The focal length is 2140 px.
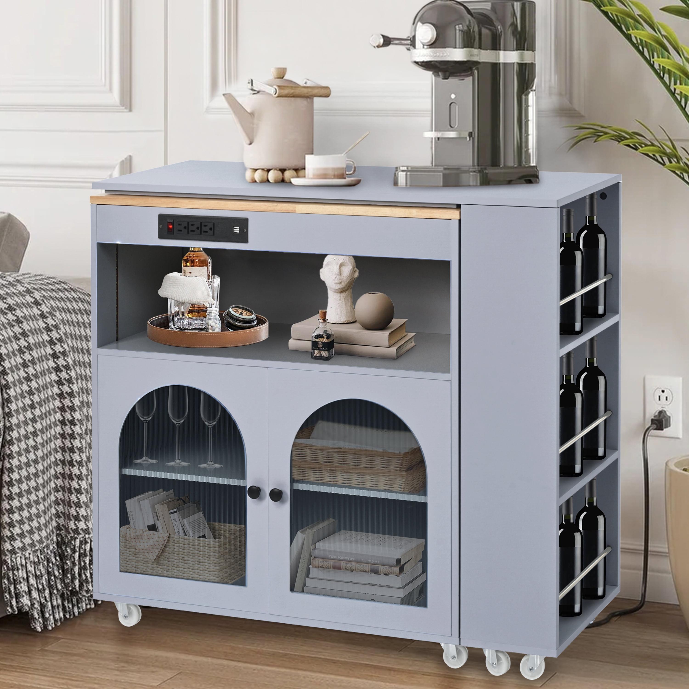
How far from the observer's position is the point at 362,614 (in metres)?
3.77

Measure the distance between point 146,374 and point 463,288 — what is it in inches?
27.8

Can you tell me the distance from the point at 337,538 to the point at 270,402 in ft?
0.90

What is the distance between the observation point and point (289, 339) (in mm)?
4053

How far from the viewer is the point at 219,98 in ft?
15.5

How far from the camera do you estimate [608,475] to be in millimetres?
4149

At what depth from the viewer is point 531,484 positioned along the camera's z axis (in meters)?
3.51

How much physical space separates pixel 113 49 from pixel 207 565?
4.76 feet

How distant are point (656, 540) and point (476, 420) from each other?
107 centimetres

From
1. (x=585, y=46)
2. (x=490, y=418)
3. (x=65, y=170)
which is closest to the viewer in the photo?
(x=490, y=418)

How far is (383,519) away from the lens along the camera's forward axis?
3761 mm

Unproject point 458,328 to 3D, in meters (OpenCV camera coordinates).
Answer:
(0.19, -0.03, 3.54)

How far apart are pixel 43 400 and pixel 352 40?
1077 millimetres

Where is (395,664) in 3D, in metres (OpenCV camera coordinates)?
(0.09, 0.58, 3.87)

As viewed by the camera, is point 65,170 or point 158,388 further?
point 65,170

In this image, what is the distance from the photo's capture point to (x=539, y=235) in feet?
11.1

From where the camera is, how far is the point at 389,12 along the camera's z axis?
4.48 metres

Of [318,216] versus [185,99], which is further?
[185,99]

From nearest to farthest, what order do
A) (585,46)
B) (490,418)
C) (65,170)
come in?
(490,418), (585,46), (65,170)

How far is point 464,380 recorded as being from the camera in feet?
11.6

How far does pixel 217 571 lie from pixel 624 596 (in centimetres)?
103

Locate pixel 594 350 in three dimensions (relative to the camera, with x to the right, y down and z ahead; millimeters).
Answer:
(482, 11, 4123)
